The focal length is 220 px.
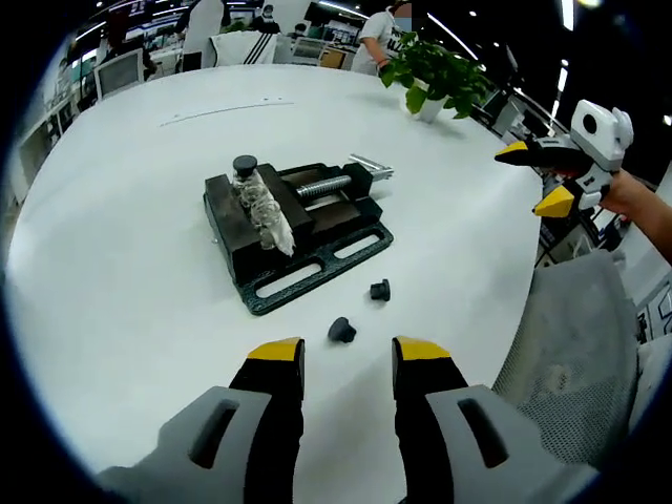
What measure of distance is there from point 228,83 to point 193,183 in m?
0.491

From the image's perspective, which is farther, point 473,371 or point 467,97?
point 467,97

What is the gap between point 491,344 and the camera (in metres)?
0.180

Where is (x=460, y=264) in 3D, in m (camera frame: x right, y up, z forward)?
(0.139, -0.026, 0.239)

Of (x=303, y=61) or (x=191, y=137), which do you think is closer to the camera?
(x=191, y=137)

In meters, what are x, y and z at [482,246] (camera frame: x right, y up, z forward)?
(0.200, -0.005, 0.278)

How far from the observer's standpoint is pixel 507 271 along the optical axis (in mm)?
263

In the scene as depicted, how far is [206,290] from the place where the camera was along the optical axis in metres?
0.144

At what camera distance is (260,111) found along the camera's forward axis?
0.351m

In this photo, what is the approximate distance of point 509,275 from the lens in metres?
0.258

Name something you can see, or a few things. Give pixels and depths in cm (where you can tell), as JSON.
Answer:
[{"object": "dark stopper", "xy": [245, 165], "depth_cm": 14.2}, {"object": "grey mesh chair", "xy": [566, 347]}]

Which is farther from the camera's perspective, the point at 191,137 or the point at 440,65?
the point at 440,65

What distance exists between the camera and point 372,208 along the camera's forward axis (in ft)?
0.712

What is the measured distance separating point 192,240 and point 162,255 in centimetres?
3.3

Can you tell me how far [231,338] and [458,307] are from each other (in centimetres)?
20.7

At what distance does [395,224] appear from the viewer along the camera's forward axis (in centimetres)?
24.8

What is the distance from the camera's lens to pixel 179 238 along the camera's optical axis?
16.0cm

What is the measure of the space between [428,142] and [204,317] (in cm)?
55.9
